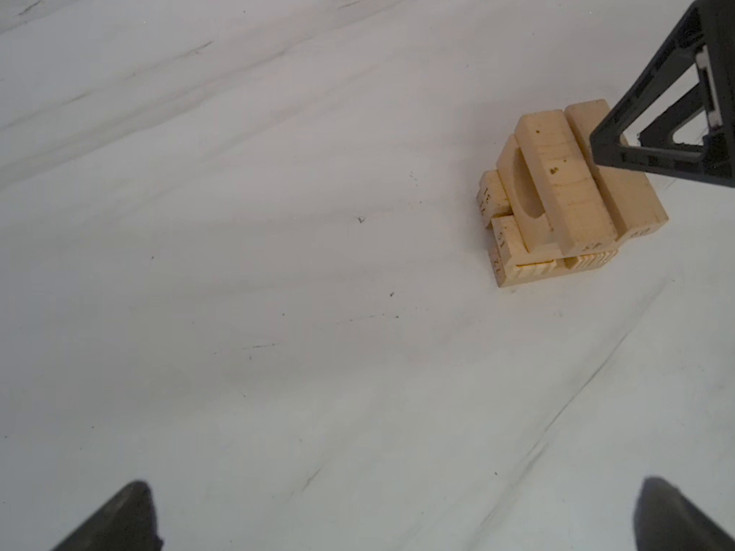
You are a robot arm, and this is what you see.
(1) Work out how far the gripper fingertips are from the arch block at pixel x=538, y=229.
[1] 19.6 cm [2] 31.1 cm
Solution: 1
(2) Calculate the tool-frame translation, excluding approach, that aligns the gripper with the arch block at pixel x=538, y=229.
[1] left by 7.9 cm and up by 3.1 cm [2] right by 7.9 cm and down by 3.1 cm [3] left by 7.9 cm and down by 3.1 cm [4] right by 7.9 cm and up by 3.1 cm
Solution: 2
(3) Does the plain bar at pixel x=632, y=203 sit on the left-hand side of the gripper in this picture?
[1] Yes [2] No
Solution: 2
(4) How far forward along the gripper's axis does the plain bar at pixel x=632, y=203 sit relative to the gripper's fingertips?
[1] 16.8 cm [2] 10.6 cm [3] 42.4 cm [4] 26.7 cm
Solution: 1
